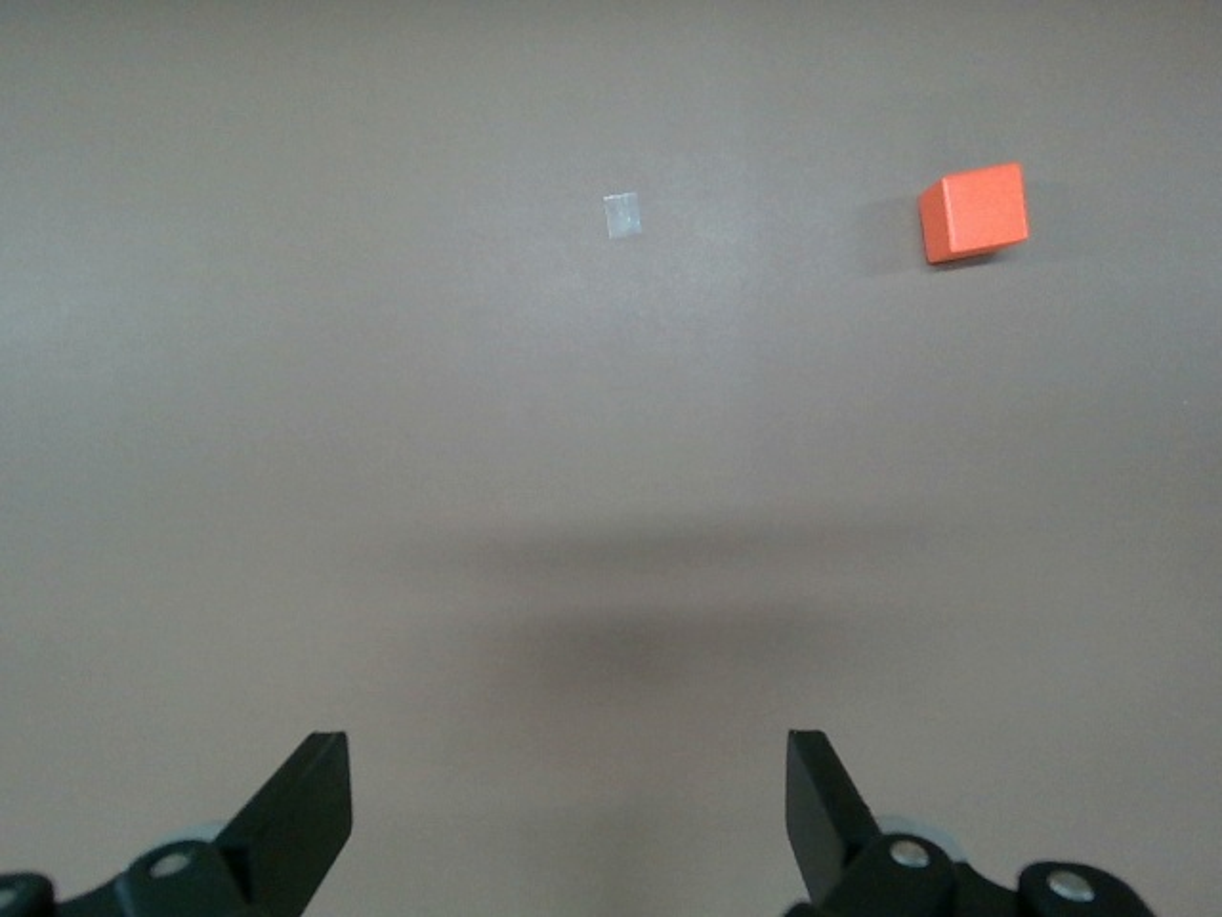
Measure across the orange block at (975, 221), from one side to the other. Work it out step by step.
Actual size ≈ 5.3 cm
Opposite edges: (966, 173), (982, 253)
Apparent size = √((982 − 966)² + (253 − 173)²) = 82 px
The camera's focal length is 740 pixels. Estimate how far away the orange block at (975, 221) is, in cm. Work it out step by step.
Distance from the camera = focal length × actual size / apparent size = 740 × 5.3 / 82 = 47.8 cm
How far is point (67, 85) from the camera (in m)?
0.553
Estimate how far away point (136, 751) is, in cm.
62.6
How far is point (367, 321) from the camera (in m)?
0.560
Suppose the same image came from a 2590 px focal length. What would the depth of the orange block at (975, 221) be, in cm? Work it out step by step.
Distance from the camera = focal length × actual size / apparent size = 2590 × 5.3 / 82 = 167.4 cm
